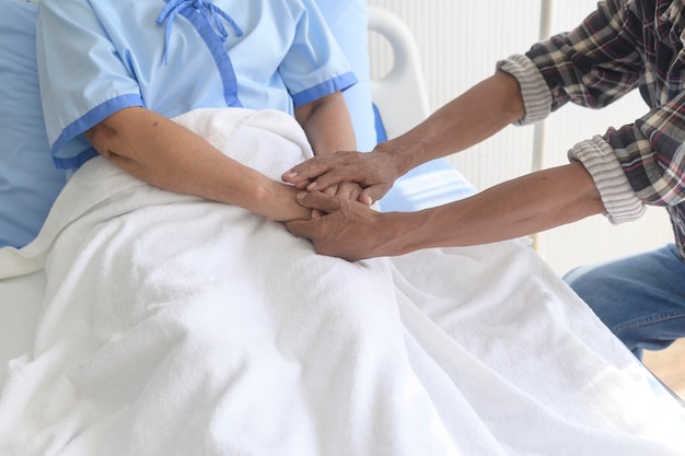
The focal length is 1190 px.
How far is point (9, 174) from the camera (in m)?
1.723
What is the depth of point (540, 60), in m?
1.779
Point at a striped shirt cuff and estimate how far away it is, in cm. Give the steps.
Position in the image: (608, 179)
Endpoints: (584, 141), (633, 220)
Apparent size = √((633 − 584)² + (220 − 141)²) = 93 px
Actual size ≈ 11.5 cm
Depth = focal length × actual size / apparent size = 1190 × 11.5 / 93 = 147.2 cm
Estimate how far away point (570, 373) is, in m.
1.454
